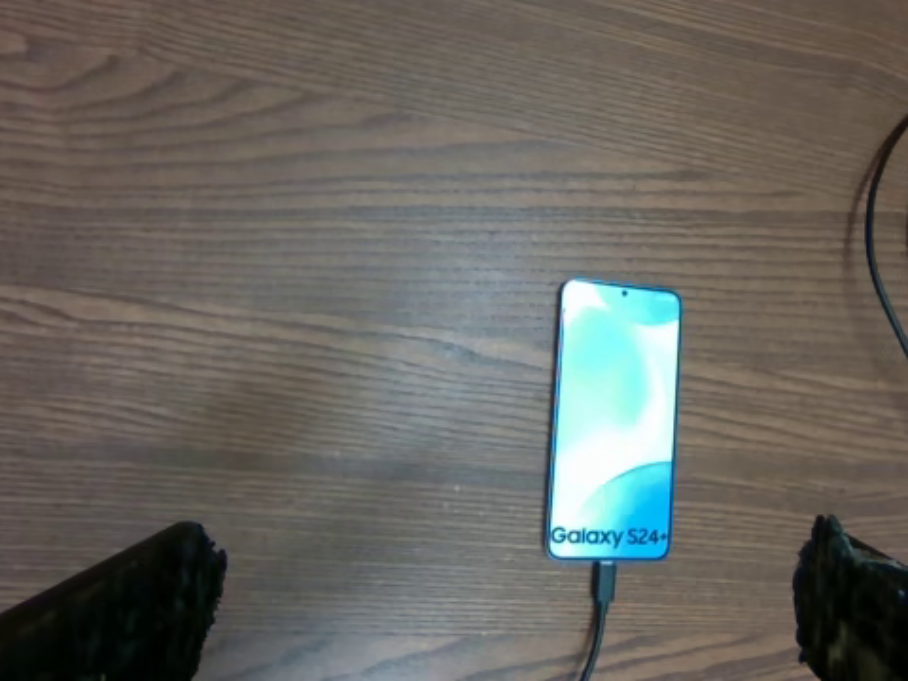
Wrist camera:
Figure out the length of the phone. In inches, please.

6.1 in

